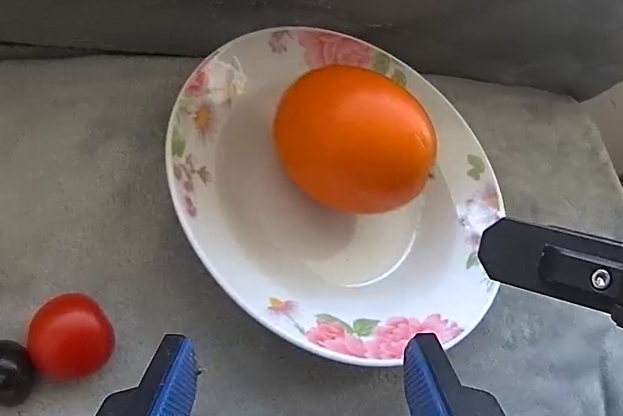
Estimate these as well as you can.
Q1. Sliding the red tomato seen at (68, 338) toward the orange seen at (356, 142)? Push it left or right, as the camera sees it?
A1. right

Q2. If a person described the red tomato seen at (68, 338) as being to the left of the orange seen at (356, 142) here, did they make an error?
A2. no

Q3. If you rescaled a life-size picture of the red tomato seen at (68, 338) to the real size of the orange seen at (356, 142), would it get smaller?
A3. no

